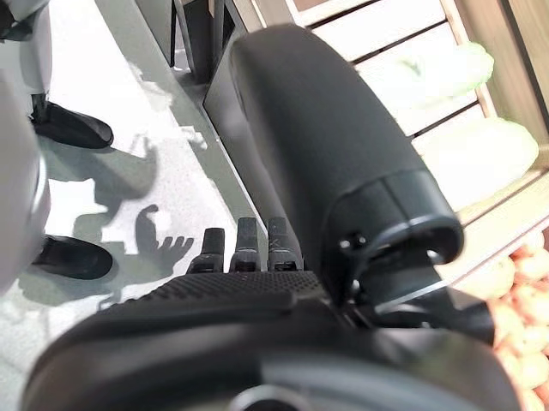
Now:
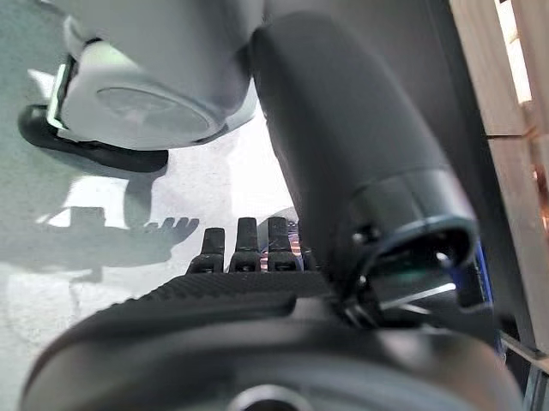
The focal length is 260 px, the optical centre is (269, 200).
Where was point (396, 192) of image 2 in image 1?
on the gripper
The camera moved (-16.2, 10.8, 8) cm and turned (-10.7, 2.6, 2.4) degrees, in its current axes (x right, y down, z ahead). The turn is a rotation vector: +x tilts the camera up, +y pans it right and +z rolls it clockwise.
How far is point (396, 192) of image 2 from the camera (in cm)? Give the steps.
Match in image 1: it moves with the camera, so can't triangulate
Depth ≈ 5.4 cm
